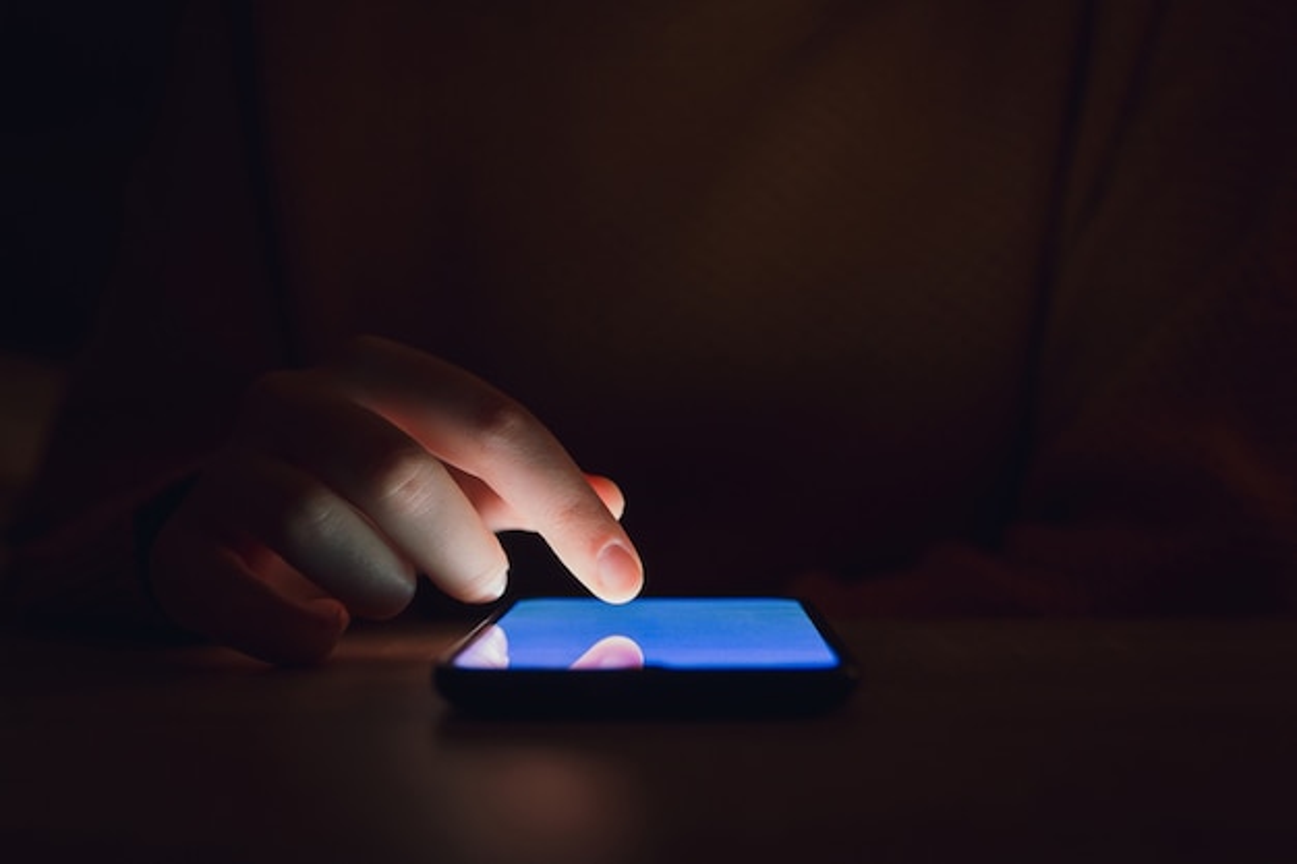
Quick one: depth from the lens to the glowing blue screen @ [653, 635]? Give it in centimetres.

23.8 centimetres

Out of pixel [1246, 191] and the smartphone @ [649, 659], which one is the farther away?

pixel [1246, 191]

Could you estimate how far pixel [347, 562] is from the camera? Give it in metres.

0.253 metres

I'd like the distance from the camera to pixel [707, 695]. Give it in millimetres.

202 millimetres

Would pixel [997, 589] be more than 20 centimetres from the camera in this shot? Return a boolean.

true

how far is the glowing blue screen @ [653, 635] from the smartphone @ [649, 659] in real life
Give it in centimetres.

2.1 centimetres

